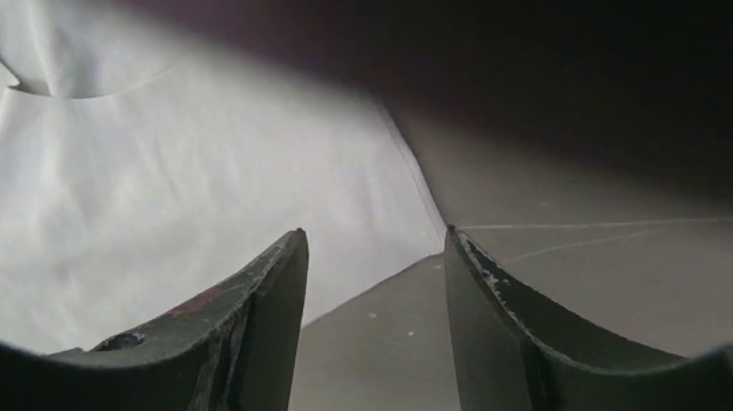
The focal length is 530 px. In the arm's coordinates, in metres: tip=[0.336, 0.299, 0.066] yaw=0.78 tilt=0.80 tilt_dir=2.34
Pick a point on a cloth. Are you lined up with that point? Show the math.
Cloth: at (114, 203)
Where the gripper would land if lowered straight down: (376, 216)
Error right in the picture ≈ -0.101 m
Error up in the picture ≈ 0.004 m
Picture right, in the arm's axes = (cos(yaw), sin(yaw)) = (cos(0.78), sin(0.78)) = (0.711, 0.703)
Picture up, in the arm's axes = (-sin(yaw), cos(yaw)) = (-0.703, 0.711)
Move = error right * picture right + error up * picture up = -0.101 * (0.711, 0.703) + 0.004 * (-0.703, 0.711) = (-0.075, -0.068) m
New position = tip + move = (0.336, 0.299) + (-0.075, -0.068) = (0.261, 0.231) m
Length of the move = sqrt((-0.075)^2 + (-0.068)^2) = 0.101 m
Lined up (within 0.02 m)? 0.101 >= 0.02, so no
